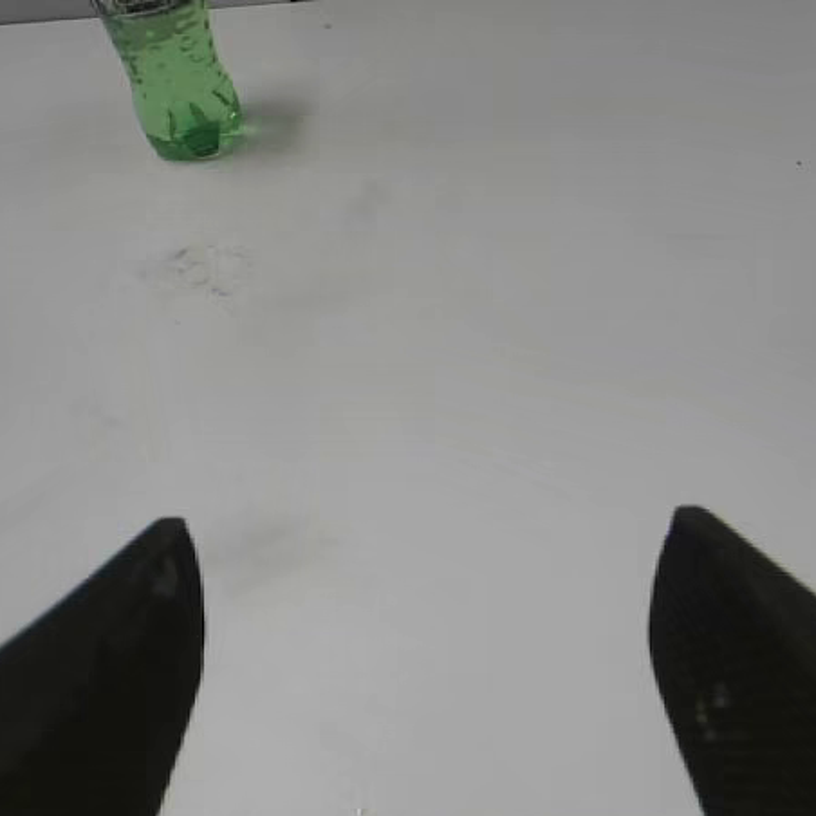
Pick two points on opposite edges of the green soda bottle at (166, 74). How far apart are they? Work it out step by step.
True size ≈ 5.1 cm
Endpoints: (132, 85), (218, 58)
Size in pixels = sqrt((218 - 132)^2 + (85 - 58)^2) = 90 px
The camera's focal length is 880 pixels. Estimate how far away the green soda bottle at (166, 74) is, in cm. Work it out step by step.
Distance from the camera = focal length * true size / size in pixels = 880 * 5.1 / 90 = 49.9 cm
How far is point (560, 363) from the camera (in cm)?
43.0
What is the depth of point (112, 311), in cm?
46.8
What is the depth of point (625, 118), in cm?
53.5
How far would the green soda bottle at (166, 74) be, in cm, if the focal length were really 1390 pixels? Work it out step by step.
Distance from the camera = focal length * true size / size in pixels = 1390 * 5.1 / 90 = 78.8 cm
